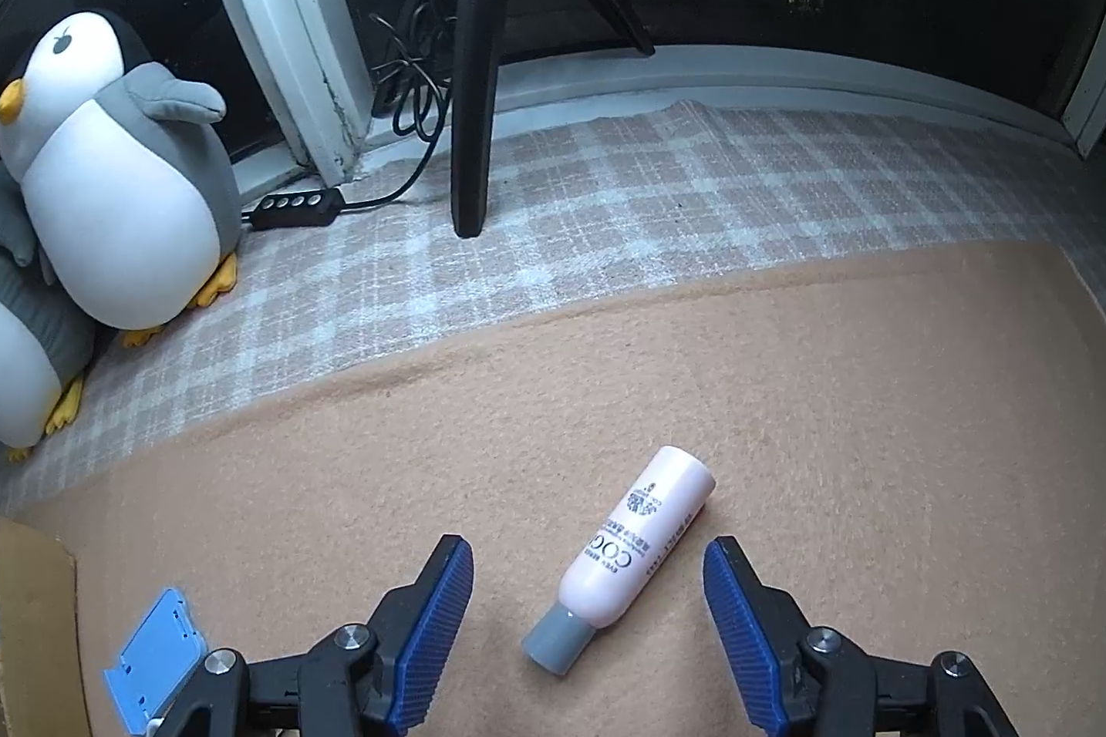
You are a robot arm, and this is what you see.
**Question:** The pink bottle at [636, 538] — depth?
**Answer:** 0.12 meters.

**Question:** Quick one: is the pink bottle at [636, 538] under 0.036 meters wide?
**Answer:** Yep.

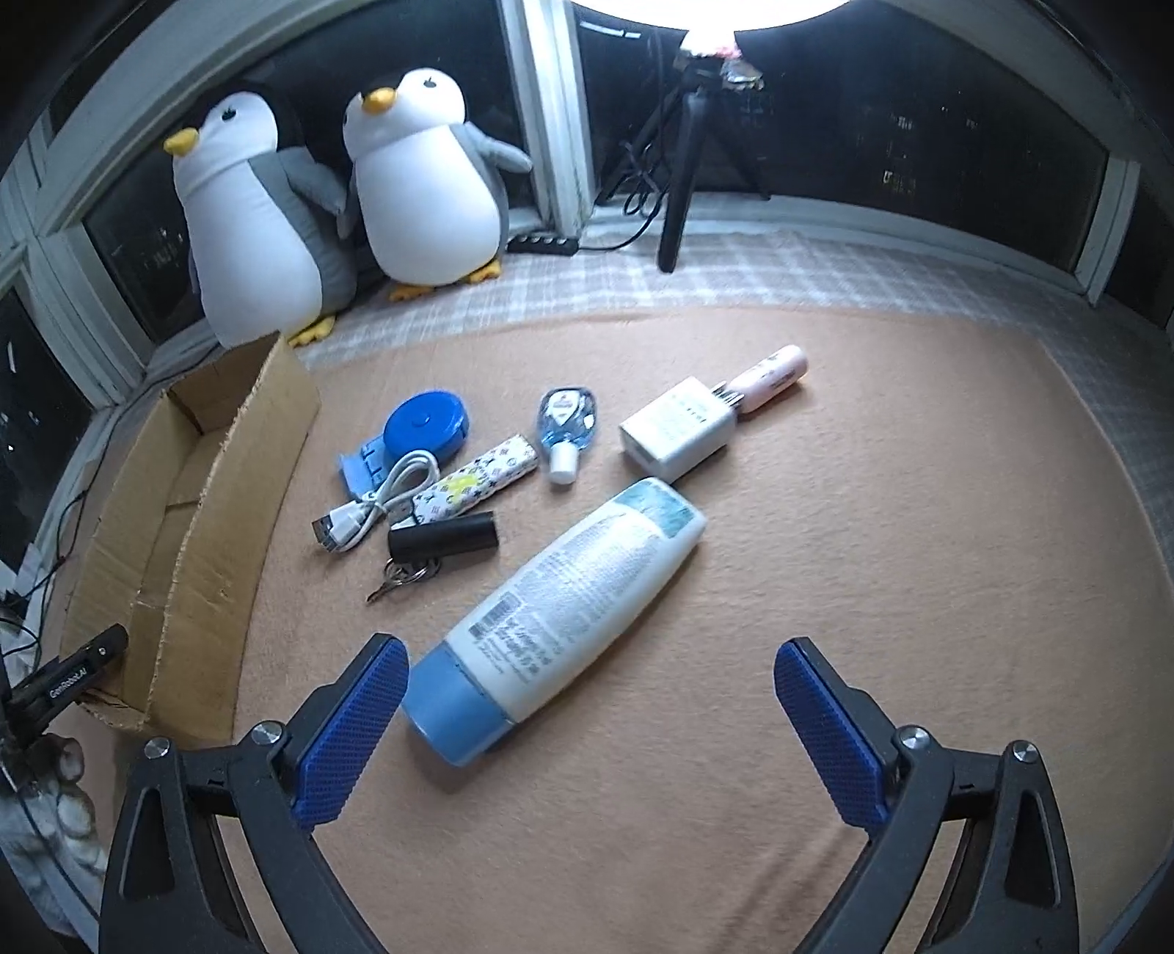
**Question:** The blue tape measure at [426, 430] — depth?
**Answer:** 0.23 meters.

